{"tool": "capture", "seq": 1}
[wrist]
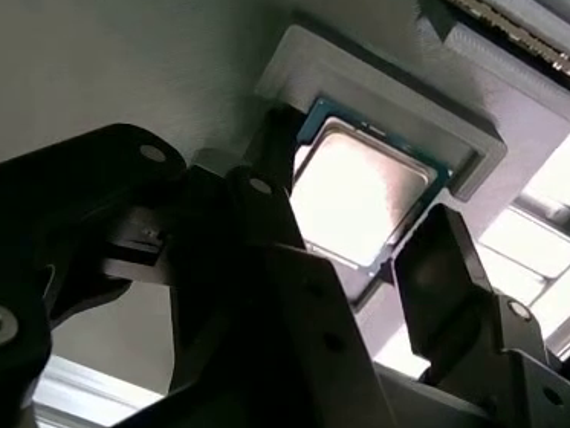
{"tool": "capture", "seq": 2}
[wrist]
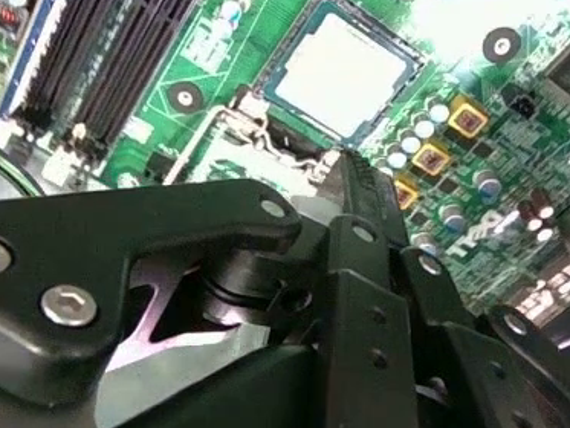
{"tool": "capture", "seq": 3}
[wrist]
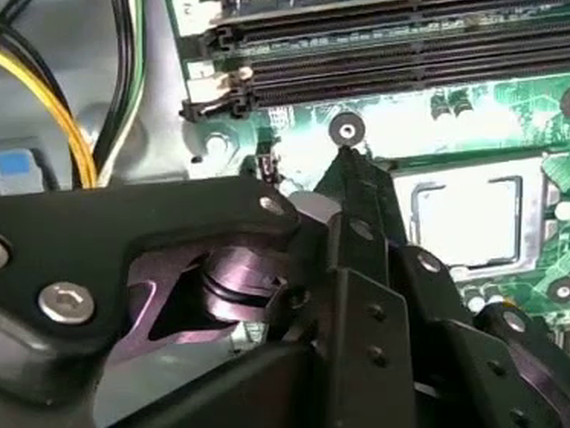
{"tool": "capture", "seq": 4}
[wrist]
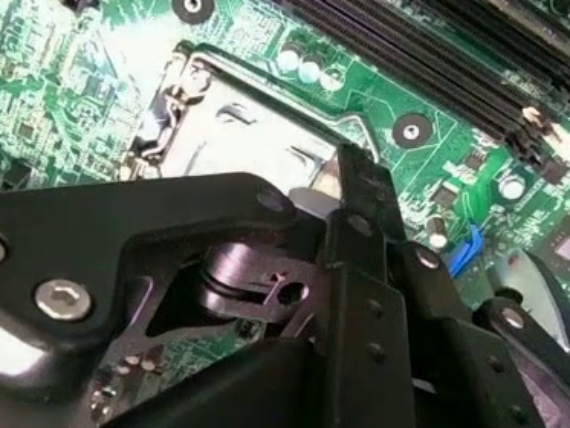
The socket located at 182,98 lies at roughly 185 mm from the camera.
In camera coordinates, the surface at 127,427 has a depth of 66 mm.
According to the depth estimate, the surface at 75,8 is 167 mm from the camera.
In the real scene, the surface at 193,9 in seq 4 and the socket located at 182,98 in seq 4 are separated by 26 mm, point to point.
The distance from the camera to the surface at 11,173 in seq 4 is 206 mm.
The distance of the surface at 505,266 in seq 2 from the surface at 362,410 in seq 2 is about 191 mm.
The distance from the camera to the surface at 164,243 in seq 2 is 94 mm.
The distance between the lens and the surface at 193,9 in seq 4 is 174 mm.
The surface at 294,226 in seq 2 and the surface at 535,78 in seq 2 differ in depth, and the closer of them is the surface at 294,226 in seq 2.
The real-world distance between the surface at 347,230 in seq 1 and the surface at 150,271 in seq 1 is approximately 54 mm.
